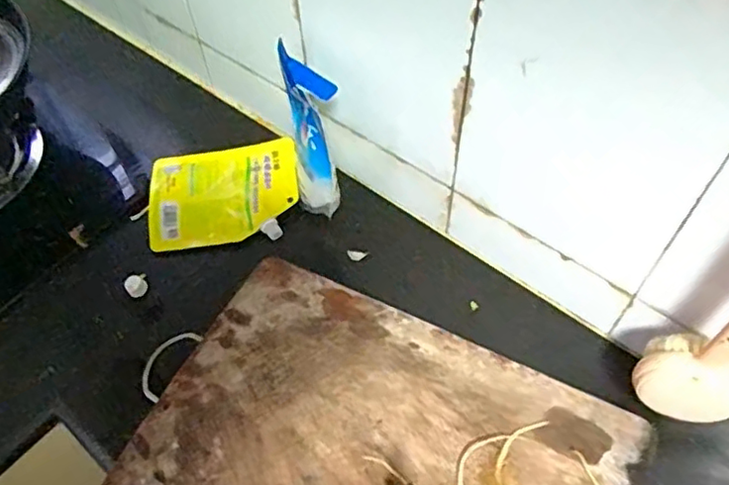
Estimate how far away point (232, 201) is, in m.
0.725
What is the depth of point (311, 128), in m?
0.632
